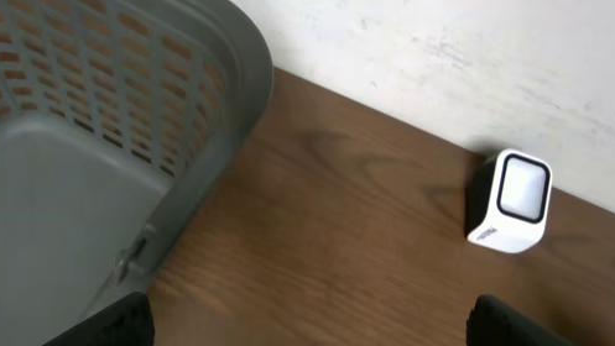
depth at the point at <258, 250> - 0.481 metres
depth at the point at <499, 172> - 0.531 metres
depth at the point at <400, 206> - 0.561 metres
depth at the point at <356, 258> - 0.511 metres
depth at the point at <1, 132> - 0.464 metres
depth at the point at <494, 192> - 0.526 metres
